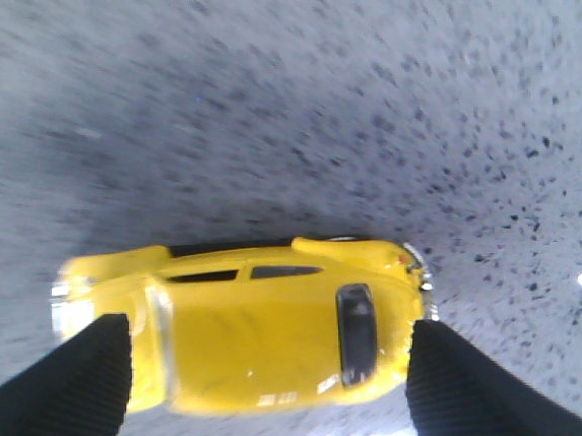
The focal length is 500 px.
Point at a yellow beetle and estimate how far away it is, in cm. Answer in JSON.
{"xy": [297, 324], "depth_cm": 12.7}
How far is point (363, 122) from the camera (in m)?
0.16
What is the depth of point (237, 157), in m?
0.16
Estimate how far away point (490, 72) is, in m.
0.15
